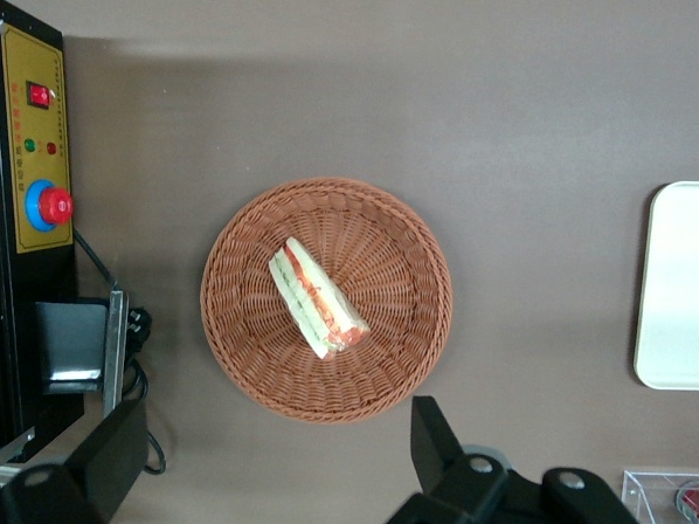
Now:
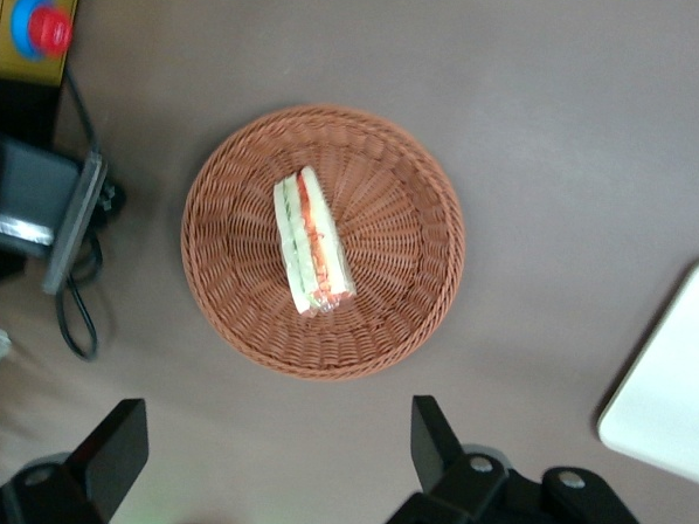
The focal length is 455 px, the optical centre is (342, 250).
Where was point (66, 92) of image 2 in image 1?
[78, 249]
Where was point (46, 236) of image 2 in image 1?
[94, 372]
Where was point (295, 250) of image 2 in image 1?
[301, 308]
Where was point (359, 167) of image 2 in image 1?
[333, 222]
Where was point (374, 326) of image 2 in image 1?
[397, 353]
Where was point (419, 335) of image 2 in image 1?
[435, 345]
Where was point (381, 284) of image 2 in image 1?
[389, 314]
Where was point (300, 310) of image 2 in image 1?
[322, 356]
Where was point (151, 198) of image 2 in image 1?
[171, 310]
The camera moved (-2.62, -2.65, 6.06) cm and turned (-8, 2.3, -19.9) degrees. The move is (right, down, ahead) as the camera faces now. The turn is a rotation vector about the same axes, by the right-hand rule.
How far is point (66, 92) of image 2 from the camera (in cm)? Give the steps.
In image 1: (78, 249)
Lens distortion: small
With the camera's turn undone = (78, 249) rotated by (8, -2.3, 19.9) degrees = (75, 87)
Parallax in x = 75 − 66 = 9 px, too small to triangulate
Depth by eye ≈ 49.3 cm
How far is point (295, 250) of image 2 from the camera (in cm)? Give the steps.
In image 1: (301, 308)
Lens distortion: small
With the camera's turn undone = (301, 308) rotated by (8, -2.3, 19.9) degrees = (277, 225)
Parallax in y = 225 − 250 = -25 px
Pixels from centre = 225 − 250 = -25 px
Depth = (focal length × move down − pixels from centre × move ahead) ÷ parallax = (455 × (-2.65) − (-25) × 6.06) ÷ (-25) = (-1205.75 − (-151.5)) ÷ (-25) = -1054.25 ÷ (-25) = 42.2 cm
